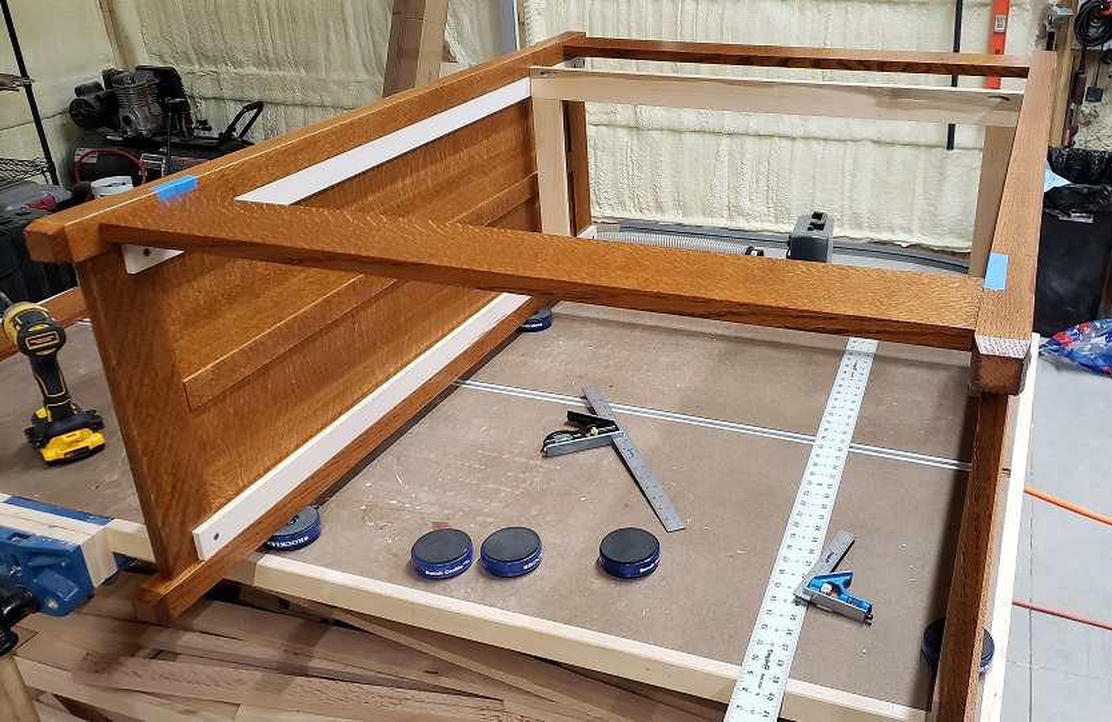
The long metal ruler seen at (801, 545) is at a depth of 1.69 meters.
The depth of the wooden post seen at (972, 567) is 1.34 meters.
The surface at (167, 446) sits 1.62 meters from the camera.
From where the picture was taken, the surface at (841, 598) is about 1.59 meters away.
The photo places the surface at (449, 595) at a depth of 1.65 meters.
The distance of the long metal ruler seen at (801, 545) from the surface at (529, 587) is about 0.32 meters.
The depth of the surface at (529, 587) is 1.66 meters.
